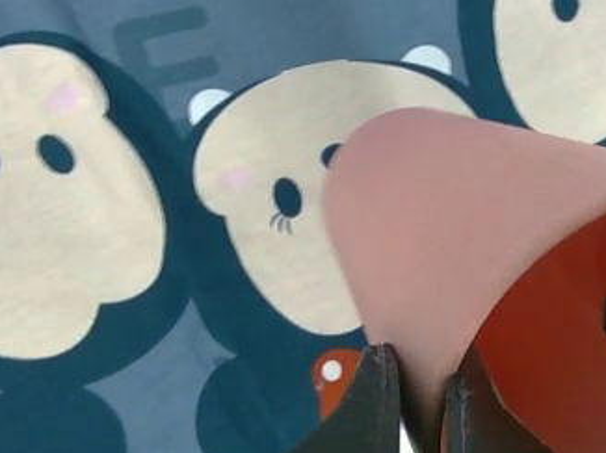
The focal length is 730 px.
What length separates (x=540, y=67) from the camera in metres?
0.348

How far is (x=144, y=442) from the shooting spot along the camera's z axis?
354mm

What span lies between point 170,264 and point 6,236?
0.236 feet

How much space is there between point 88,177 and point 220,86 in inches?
2.85

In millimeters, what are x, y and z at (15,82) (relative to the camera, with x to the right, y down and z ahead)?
(-125, -63, 349)

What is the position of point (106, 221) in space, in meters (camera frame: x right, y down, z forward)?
(-0.088, -0.002, 0.350)

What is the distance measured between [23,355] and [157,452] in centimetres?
7.5

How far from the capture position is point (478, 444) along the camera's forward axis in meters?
0.088

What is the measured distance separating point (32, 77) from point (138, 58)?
46 millimetres

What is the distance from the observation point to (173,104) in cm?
35.0

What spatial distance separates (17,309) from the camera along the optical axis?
1.154ft

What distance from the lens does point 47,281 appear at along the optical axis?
1.152ft

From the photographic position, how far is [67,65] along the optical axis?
347 millimetres

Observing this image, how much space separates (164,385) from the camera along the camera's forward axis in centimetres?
35.3

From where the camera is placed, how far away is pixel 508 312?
0.192 metres

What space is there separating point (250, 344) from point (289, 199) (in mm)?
71

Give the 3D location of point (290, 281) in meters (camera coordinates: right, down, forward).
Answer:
(-0.005, 0.026, 0.352)

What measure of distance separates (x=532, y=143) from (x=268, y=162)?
19.5 centimetres
